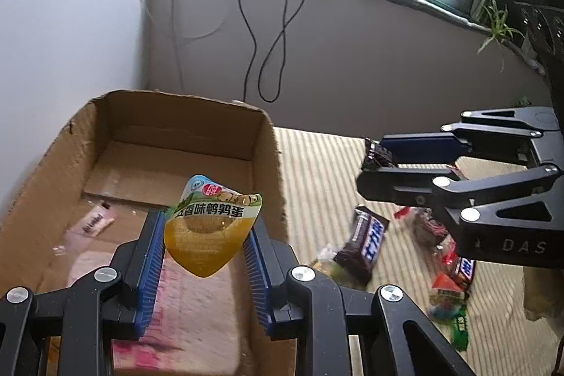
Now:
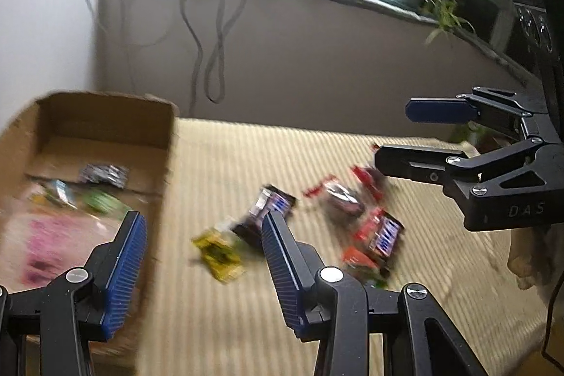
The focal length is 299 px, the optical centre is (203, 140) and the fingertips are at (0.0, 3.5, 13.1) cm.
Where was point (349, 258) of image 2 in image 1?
[439, 284]
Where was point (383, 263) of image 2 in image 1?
[466, 287]
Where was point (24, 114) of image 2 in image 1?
[79, 117]
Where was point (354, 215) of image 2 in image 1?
[441, 238]
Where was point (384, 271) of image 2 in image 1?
[466, 296]
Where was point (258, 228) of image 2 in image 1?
[362, 257]
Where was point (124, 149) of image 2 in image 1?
[200, 160]
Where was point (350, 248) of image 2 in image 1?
[439, 273]
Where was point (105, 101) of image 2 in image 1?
[179, 102]
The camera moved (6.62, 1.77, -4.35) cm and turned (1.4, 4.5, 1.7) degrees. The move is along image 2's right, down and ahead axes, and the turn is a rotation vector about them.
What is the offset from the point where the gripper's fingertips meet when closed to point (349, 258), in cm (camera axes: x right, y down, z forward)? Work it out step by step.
Match in image 1: (439, 284)
Lens distortion: too large to triangulate
Depth by eye ≈ 23.3 cm
Right of the camera ≈ 13.2 cm
Down from the camera ≈ 10.7 cm
Offset = (right, down, depth) - fingertips = (13.2, 10.7, 23.3) - (0.0, 3.5, 13.1) = (13.2, 7.2, 10.2) cm
Is that point where the fingertips would close? no
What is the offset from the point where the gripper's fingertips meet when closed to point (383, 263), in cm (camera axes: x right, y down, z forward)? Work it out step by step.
Match in image 1: (466, 287)
Lens distortion: too large to triangulate
Depth by eye ≈ 23.1 cm
Right of the camera ≈ 17.3 cm
Down from the camera ≈ 11.8 cm
Offset = (right, down, depth) - fingertips = (17.3, 11.8, 23.1) - (0.0, 3.5, 13.1) = (17.3, 8.3, 10.0) cm
Is that point where the fingertips would close? no
